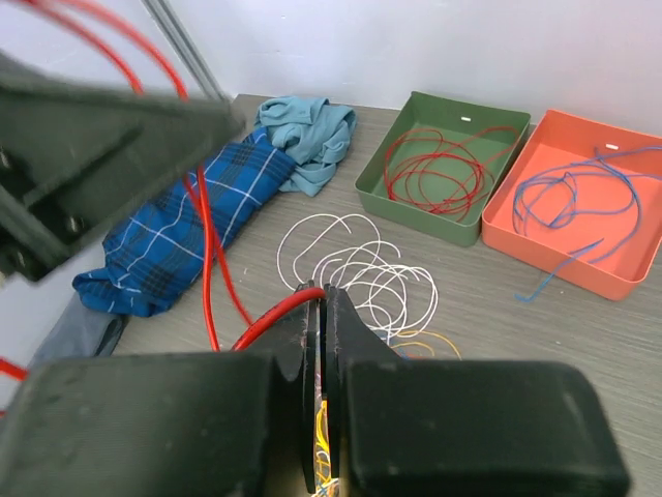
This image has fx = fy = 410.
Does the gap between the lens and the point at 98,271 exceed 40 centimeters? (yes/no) yes
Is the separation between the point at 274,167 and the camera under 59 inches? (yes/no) yes
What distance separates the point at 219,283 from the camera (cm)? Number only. 64
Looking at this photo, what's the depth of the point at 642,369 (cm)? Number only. 43
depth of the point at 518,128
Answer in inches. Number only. 23
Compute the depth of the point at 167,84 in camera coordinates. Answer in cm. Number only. 78
